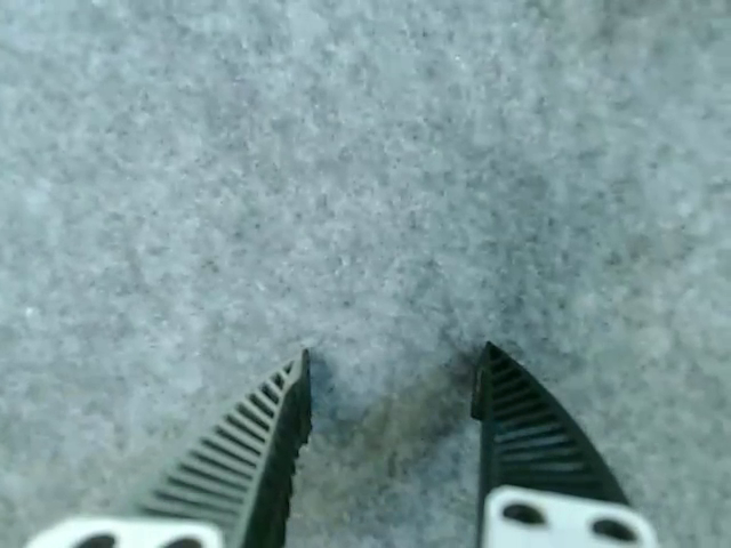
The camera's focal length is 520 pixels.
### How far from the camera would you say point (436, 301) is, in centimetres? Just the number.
13.8

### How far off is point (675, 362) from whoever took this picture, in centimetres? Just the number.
14.2

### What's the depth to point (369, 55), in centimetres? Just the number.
12.2

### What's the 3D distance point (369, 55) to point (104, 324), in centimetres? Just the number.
9.9

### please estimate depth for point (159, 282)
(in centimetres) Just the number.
13.9

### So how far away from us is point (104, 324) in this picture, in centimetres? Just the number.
14.2

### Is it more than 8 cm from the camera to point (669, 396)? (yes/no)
Yes

